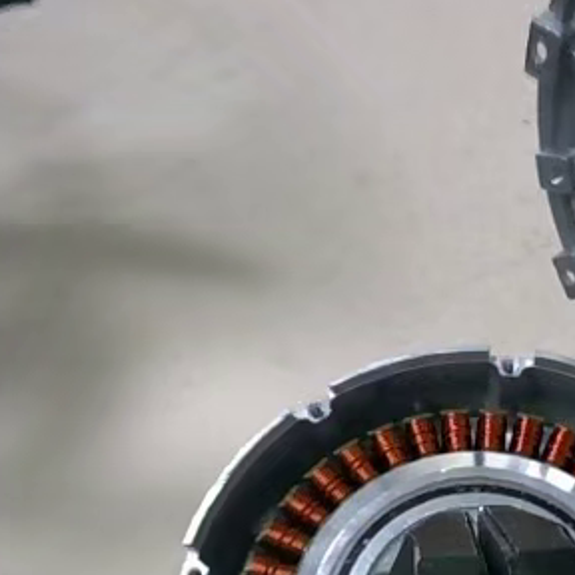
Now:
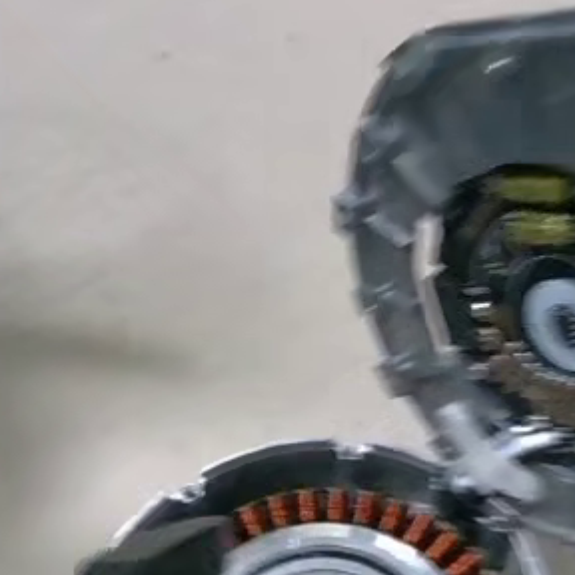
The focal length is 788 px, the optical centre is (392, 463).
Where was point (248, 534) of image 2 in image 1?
[388, 463]
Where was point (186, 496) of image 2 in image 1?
[313, 414]
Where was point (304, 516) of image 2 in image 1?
[454, 442]
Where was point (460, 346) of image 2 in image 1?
out of view
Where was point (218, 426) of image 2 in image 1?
[331, 337]
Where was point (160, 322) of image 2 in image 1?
[259, 217]
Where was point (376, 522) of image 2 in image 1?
[543, 452]
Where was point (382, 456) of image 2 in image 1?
[549, 371]
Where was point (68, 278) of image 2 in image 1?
[152, 167]
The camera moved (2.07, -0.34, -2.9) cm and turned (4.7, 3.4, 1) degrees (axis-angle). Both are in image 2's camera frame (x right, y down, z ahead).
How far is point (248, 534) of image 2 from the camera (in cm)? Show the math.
In image 1: (388, 463)
Lens distortion: small
Corrected for the turn = (388, 463) rotated by (-4.7, -3.4, -1) degrees = (342, 528)
Disparity in x = 342 − 248 = 94 px
Pixels from centre = 342 − 392 = -50 px
Depth = (focal length × move right − pixels from centre × move ahead) ÷ disparity = (788 × 2.07 − (-50) × (-2.9)) ÷ 94 = (1631.16 − 145) ÷ 94 = 1486.16 ÷ 94 = 15.8 cm
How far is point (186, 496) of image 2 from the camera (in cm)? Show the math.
In image 1: (313, 414)
Lens distortion: small
Corrected for the turn = (313, 414) rotated by (-4.7, -3.4, -1) degrees = (265, 480)
Disparity in x = 265 − 186 = 79 px
Pixels from centre = 265 − 392 = -127 px
Depth = (focal length × move right − pixels from centre × move ahead) ÷ disparity = (788 × 2.07 − (-127) × (-2.9)) ÷ 79 = (1631.16 − 368.3) ÷ 79 = 1262.86 ÷ 79 = 16.0 cm
